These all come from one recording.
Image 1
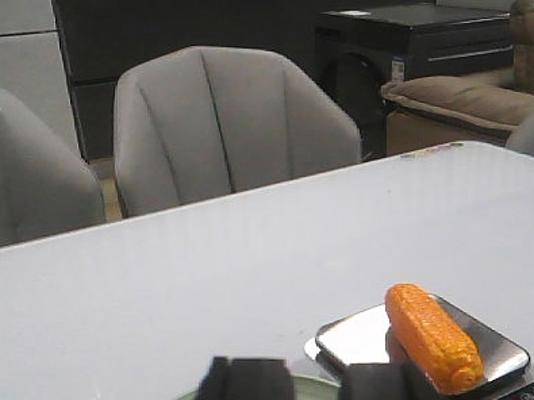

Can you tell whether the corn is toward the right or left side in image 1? Right
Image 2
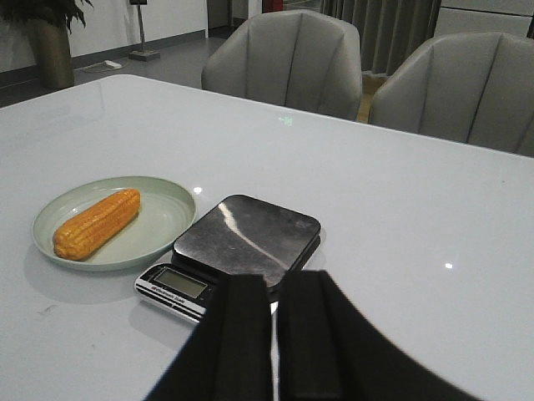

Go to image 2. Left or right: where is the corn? Left
